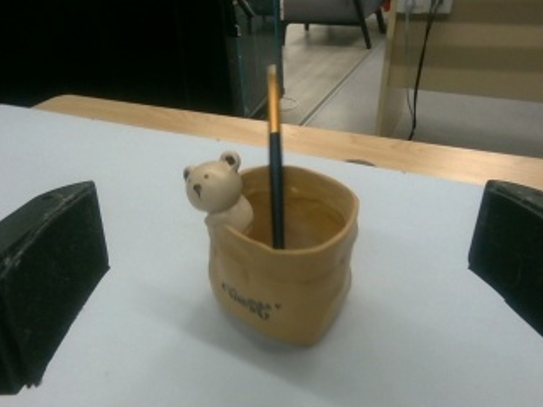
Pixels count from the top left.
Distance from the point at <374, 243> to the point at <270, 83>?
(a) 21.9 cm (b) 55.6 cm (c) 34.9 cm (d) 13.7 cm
(d) 13.7 cm
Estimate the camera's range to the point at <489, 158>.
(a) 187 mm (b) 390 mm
(b) 390 mm
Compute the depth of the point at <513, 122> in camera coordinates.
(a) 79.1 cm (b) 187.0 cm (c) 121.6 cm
(b) 187.0 cm
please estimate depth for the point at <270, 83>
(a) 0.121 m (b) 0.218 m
(b) 0.218 m
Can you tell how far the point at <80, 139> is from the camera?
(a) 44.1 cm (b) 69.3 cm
(a) 44.1 cm
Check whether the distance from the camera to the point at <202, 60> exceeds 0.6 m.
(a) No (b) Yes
(b) Yes
